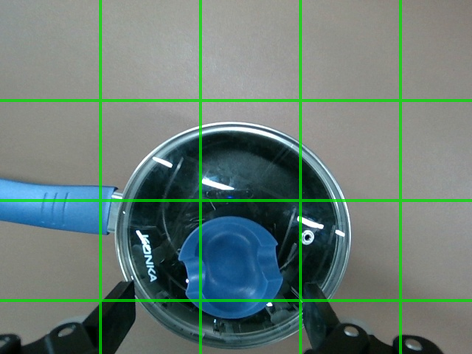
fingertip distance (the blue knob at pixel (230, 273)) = 11 millimeters
